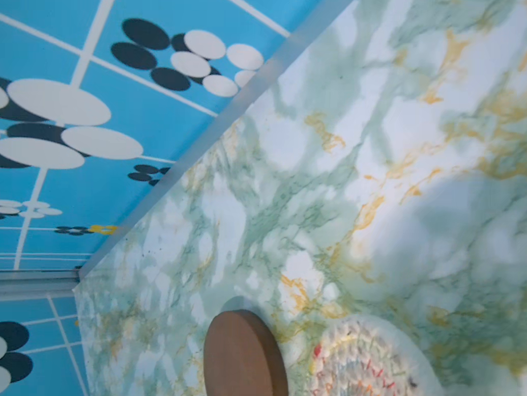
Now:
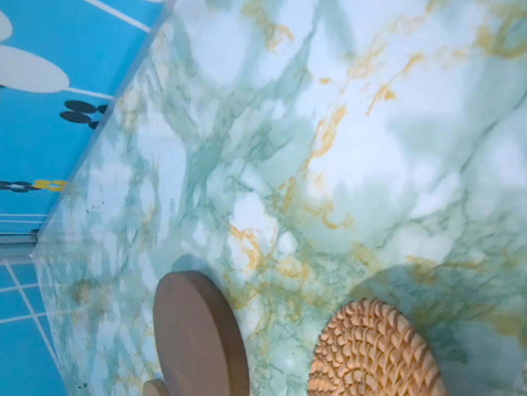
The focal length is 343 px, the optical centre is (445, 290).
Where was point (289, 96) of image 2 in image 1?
[339, 184]
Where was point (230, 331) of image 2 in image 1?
[276, 360]
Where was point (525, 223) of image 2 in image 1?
[512, 287]
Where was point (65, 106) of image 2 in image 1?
[134, 168]
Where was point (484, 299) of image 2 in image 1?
[484, 339]
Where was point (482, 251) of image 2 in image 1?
[482, 304]
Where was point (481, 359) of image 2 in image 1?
[482, 382]
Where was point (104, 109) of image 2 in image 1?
[165, 171]
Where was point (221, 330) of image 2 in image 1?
[269, 359]
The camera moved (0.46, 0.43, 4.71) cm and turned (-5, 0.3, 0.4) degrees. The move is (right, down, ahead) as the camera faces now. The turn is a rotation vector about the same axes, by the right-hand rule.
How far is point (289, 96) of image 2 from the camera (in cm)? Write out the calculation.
In image 1: (339, 184)
Lens distortion: small, but non-square pixels can throw off triangulation
Estimated depth ≈ 15.2 cm
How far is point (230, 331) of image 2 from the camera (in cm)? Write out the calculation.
In image 1: (276, 360)
Lens distortion: small
Corrected for the turn = (276, 360) rotated by (5, -0.3, -0.4) degrees = (277, 331)
Disparity in x = 277 - 230 = 47 px
Pixels from centre = 277 - 445 = -168 px
Depth = (focal length · move right - pixels from centre · move ahead) / disparity = (343 · 0.46 - (-168) · 4.71) / 47 = (157.78 - (-791.28)) / 47 = 949.06 / 47 = 20.2 cm
